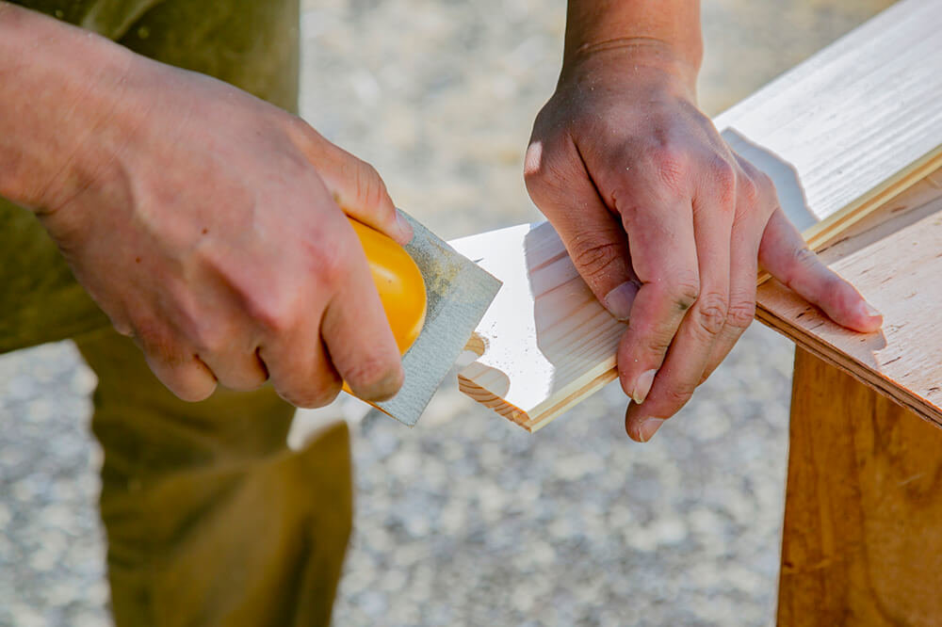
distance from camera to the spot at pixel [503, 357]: 54.9 centimetres
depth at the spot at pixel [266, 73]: 76.5 centimetres
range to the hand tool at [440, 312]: 54.0 centimetres
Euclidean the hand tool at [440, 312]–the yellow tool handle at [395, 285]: 3.6 centimetres
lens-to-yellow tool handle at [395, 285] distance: 50.9 centimetres
